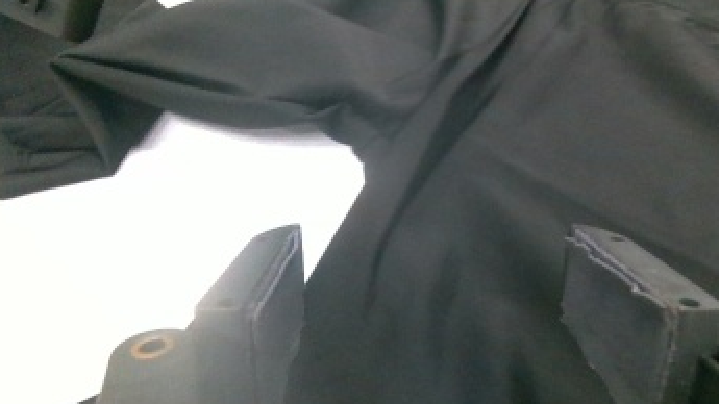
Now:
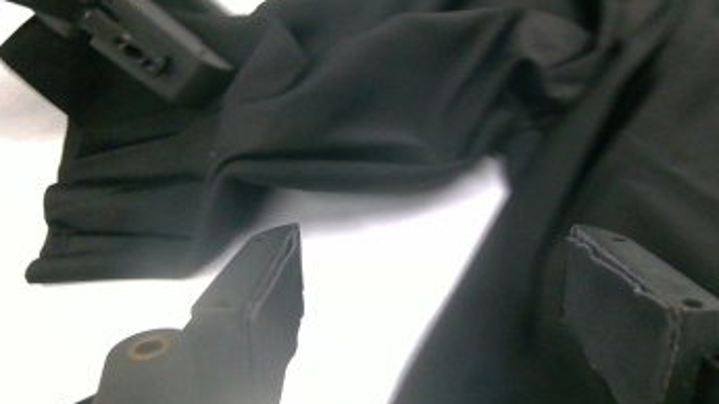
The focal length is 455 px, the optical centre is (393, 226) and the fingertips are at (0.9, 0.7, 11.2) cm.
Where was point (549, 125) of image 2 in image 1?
[394, 132]
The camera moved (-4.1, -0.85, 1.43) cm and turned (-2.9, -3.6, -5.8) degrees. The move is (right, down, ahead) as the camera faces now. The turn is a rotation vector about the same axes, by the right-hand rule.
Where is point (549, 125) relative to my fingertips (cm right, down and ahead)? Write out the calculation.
Match in image 1: (394, 132)
Lens distortion: small
With the camera's turn undone = (394, 132) rotated by (2.9, 3.6, 5.8) degrees = (434, 109)
Parallax in x = 434 - 549 = -115 px
Pixels from centre = 434 - 393 = 41 px
Depth = (focal length * move right - pixels from centre * move ahead) / parallax = (455 * (-4.1) - 41 * 1.43) / (-115) = (-1865.5 - 58.63) / (-115) = -1924.13 / (-115) = 16.7 cm
Right of the camera = (x - centre x) * depth / focal length = (549 - 393) * 16.7 / 455 = 5.7 cm
Down from the camera = (y - centre y) * depth / focal length = (125 - 226) * 16.7 / 455 = -3.7 cm
Offset = (right, down, depth) - fingertips = (5.7, -3.7, 16.7) - (0.9, 0.7, 11.2) = (4.8, -4.4, 5.5) cm
Would closing now pinch that exact spot? no
